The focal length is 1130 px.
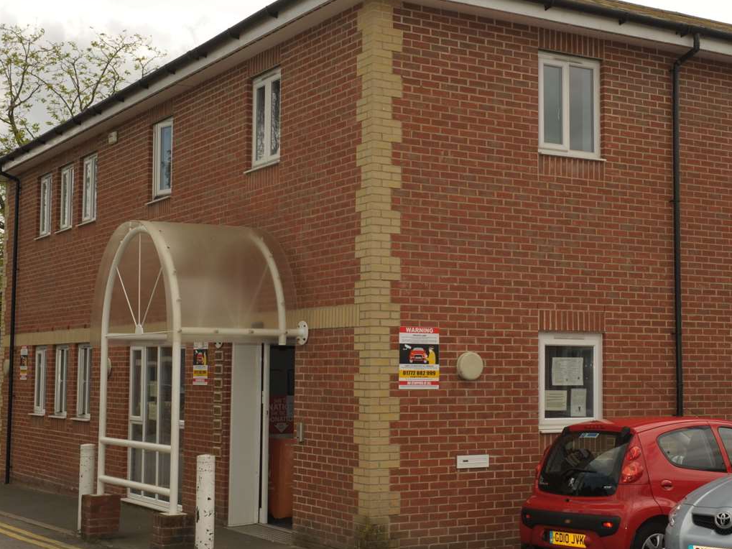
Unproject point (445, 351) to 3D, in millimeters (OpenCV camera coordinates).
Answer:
(823, 803, 11719)

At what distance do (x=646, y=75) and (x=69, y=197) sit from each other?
11501mm

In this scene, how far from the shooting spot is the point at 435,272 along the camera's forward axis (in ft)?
38.5

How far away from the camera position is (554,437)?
12.3m

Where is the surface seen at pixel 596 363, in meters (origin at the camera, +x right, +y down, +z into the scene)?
(2.62, 1.01, 12.71)

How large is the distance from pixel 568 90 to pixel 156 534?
21.7ft

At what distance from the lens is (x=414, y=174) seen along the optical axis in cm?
1171

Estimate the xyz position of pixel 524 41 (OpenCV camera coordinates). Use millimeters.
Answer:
(1762, -2600, 12519)

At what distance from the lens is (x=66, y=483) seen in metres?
19.2

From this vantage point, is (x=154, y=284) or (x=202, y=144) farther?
(x=202, y=144)

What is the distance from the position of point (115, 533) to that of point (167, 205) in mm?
5241

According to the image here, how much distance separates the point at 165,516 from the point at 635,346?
5570 millimetres

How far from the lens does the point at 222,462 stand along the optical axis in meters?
14.1

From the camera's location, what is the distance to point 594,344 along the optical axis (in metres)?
12.7

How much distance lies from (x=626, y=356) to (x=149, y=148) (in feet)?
26.7

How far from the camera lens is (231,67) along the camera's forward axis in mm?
14670

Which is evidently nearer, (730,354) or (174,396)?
(174,396)

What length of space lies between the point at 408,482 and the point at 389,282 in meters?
2.02

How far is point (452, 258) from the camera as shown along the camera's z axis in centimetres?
1187

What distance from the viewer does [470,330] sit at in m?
11.9
